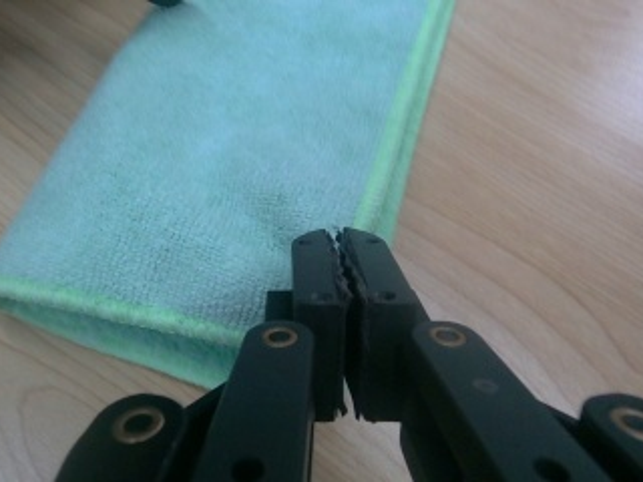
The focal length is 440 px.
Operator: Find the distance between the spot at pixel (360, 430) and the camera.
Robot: About 13 cm
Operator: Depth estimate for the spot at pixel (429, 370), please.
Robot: About 6 cm
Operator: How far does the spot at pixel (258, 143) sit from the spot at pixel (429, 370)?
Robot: About 12 cm
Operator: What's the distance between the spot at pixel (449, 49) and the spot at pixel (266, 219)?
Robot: About 13 cm
